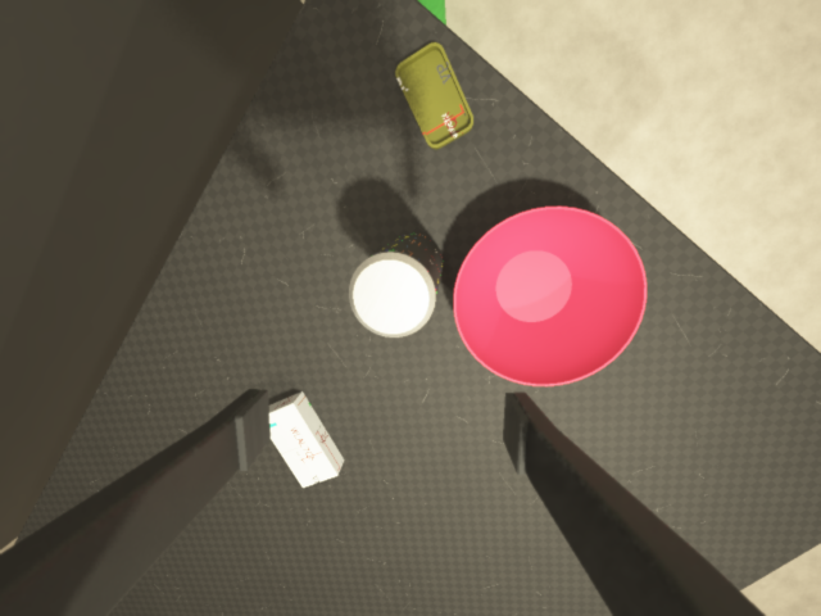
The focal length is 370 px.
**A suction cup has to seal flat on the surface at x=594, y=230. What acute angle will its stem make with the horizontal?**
29 deg

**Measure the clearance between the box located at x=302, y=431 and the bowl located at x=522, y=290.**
19 centimeters

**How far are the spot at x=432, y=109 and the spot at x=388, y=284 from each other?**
18 centimeters

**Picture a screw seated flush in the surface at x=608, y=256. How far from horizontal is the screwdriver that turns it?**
35 deg

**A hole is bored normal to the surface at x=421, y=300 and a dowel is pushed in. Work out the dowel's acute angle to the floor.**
88 deg

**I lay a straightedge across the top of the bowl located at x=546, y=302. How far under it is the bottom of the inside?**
5 centimeters

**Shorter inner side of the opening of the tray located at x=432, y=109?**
4 centimeters

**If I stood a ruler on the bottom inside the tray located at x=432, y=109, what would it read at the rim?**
1 centimeter

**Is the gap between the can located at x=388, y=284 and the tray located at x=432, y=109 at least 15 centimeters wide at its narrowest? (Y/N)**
N

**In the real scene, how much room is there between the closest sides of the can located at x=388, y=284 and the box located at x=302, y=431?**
16 centimeters

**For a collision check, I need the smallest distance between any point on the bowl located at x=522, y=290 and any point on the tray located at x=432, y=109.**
9 centimeters

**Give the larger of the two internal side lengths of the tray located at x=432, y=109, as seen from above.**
7 centimeters

